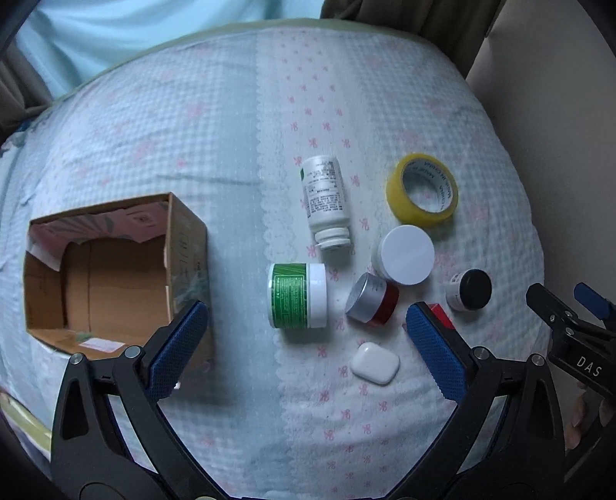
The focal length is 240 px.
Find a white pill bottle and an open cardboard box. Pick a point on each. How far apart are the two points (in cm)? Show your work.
White pill bottle: pixel (325, 200), depth ≈ 23.9 cm
Open cardboard box: pixel (112, 265), depth ≈ 24.0 cm
Offset in the image plane ≈ 29.7 cm
Depth offset = 24.0 - 23.9 = 0.1 cm
Straight-line distance = √(offset in the image plane² + depth offset²) = √(29.7² + 0.1²) = 29.7 cm
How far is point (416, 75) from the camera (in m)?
0.35
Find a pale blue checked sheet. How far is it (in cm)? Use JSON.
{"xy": [192, 127], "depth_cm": 29.8}
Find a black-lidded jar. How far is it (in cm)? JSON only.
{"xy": [469, 289], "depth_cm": 22.2}
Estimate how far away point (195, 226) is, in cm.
22.7
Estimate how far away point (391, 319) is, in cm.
25.0
